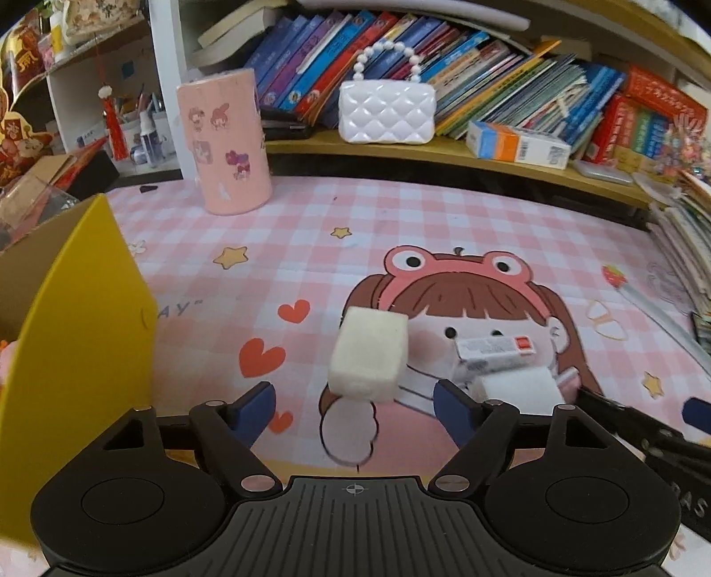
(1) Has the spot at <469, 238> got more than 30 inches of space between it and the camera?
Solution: no
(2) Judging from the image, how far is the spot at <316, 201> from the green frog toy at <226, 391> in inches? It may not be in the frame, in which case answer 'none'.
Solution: none
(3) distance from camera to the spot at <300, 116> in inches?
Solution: 16.6 inches
